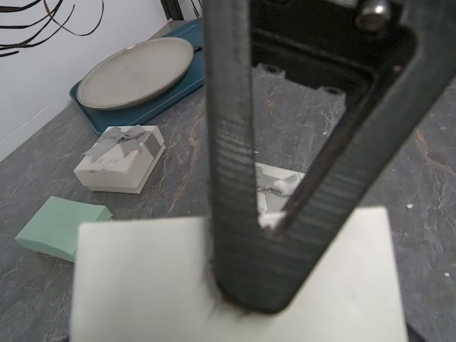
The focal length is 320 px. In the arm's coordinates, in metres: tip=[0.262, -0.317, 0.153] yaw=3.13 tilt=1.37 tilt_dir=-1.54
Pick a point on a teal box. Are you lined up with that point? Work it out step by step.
Teal box: pixel (62, 233)
Going straight down, the gripper lands at: (245, 309)
Offset right in the image: about -0.206 m
Offset up in the image: about 0.137 m
Image right, in the arm's axes = (cos(yaw), sin(yaw)) = (cos(3.13), sin(3.13)) = (-1.000, 0.012)
Image up, in the arm's axes = (-sin(yaw), cos(yaw)) = (-0.012, -1.000)
Move = offset right * image right + offset up * image up = -0.206 * (-1.000, 0.012) + 0.137 * (-0.012, -1.000) = (0.204, -0.139) m
Target = tip + move = (0.262, -0.317) + (0.204, -0.139) = (0.466, -0.456) m
Length of the move = sqrt(0.204^2 + (-0.139)^2) = 0.247 m
Lined up (within 0.02 m)? 0.247 >= 0.02, so no
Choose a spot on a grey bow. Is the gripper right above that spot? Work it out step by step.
Grey bow: pixel (122, 137)
Going straight down, the gripper lands at: (245, 309)
Offset right in the image: about -0.175 m
Offset up in the image: about 0.249 m
Image right, in the arm's axes = (cos(yaw), sin(yaw)) = (cos(3.13), sin(3.13)) = (-1.000, 0.012)
Image up, in the arm's axes = (-sin(yaw), cos(yaw)) = (-0.012, -1.000)
Move = offset right * image right + offset up * image up = -0.175 * (-1.000, 0.012) + 0.249 * (-0.012, -1.000) = (0.172, -0.251) m
Target = tip + move = (0.262, -0.317) + (0.172, -0.251) = (0.434, -0.568) m
Length of the move = sqrt(0.172^2 + (-0.251)^2) = 0.304 m
Lined up (within 0.02 m)? 0.304 >= 0.02, so no
